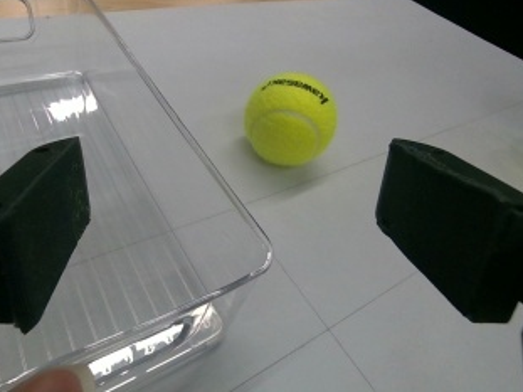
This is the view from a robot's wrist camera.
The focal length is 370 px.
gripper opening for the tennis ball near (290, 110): 6.1 centimetres
